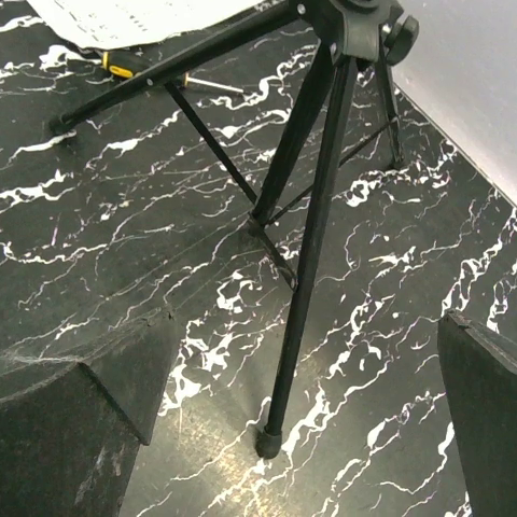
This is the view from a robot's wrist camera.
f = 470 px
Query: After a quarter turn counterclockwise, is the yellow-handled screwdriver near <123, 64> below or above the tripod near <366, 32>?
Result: below
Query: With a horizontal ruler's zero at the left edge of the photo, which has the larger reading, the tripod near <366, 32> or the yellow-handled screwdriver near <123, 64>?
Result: the tripod
